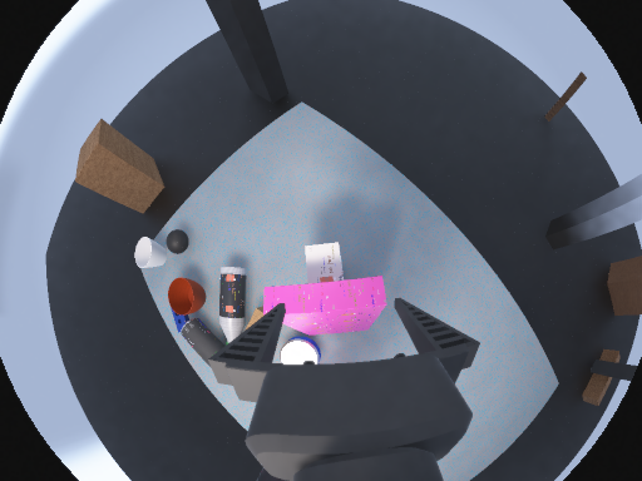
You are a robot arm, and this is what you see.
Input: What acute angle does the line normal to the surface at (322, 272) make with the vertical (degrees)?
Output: 0
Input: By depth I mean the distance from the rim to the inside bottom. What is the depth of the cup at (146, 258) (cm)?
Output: 7.3
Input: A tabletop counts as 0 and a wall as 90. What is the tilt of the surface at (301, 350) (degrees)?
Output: 1
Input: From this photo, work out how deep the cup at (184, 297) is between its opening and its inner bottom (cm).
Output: 6.7
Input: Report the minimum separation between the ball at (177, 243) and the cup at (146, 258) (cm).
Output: 3.9
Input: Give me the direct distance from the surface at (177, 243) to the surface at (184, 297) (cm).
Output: 14.3
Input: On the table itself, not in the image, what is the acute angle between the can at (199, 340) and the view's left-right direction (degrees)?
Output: 37
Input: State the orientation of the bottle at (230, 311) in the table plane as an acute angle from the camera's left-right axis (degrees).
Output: 89
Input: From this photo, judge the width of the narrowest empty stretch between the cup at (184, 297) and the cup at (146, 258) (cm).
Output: 10.6
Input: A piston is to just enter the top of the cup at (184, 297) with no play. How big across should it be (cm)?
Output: 8.8
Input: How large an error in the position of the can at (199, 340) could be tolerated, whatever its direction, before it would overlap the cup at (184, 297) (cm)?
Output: 1.2
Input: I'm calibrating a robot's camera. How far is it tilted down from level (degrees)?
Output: 76
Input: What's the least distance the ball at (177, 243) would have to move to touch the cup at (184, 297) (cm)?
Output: 7.6
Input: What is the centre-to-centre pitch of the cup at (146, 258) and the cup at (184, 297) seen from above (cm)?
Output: 19.5
